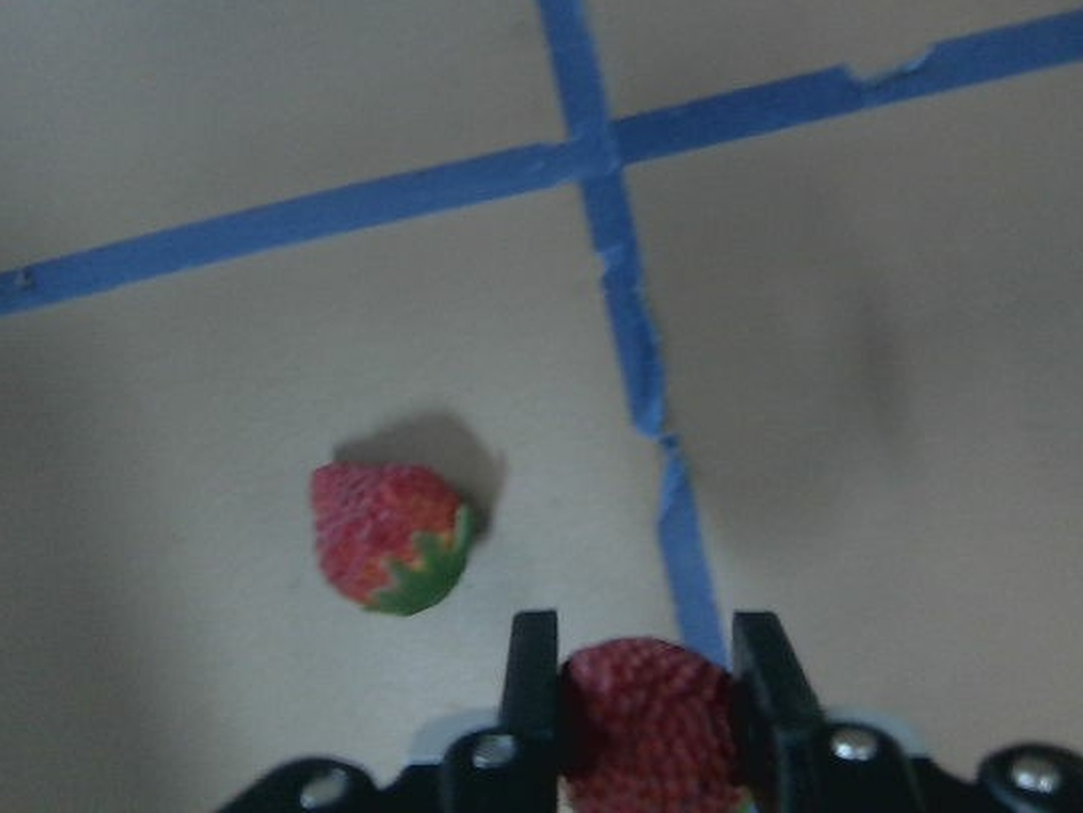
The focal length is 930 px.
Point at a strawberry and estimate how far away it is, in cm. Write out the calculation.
Location: (393, 523)
Edges: (317, 537), (469, 542)
Size in pixels = sqrt((469 - 317)^2 + (542 - 537)^2) = 152 px
Real size: about 3.1 cm
Depth = focal length * real size / size in pixels = 930 * 3.1 / 152 = 19.0 cm
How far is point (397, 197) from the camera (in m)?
0.203
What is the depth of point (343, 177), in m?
0.204
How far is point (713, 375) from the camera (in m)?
0.199
